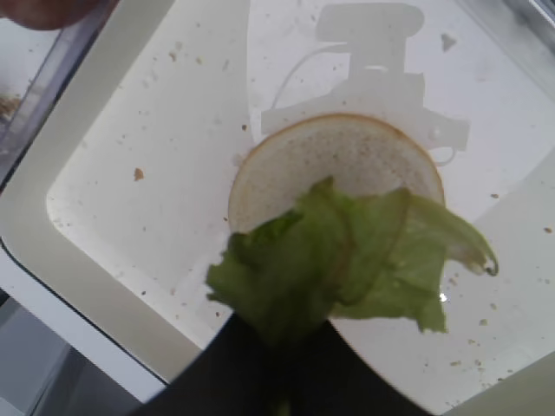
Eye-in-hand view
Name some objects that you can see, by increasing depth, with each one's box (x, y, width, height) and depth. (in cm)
1. clear plastic container: [458, 0, 97, 100], 15.9 cm
2. clear plastic container: [0, 0, 114, 182], 17.0 cm
3. round bread slice: [229, 114, 215, 118], 17.4 cm
4. white plastic tray: [0, 0, 555, 414], 22.0 cm

